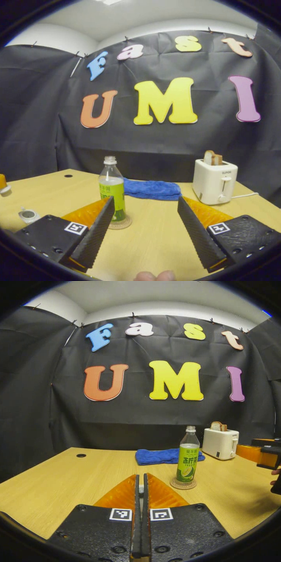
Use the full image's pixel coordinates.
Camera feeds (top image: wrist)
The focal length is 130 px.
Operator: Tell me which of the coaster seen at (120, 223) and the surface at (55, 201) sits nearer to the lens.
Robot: The coaster seen at (120, 223) is closer to the camera.
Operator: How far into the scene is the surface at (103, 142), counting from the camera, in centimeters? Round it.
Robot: 81 centimeters, roughly.
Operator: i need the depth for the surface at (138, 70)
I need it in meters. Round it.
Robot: The surface at (138, 70) sits about 0.79 meters away.
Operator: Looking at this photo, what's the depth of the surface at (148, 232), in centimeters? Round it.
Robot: Roughly 23 centimeters from the viewpoint.
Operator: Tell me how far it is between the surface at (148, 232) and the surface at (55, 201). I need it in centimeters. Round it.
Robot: ~35 centimeters
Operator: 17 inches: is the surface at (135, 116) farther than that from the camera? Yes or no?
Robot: yes
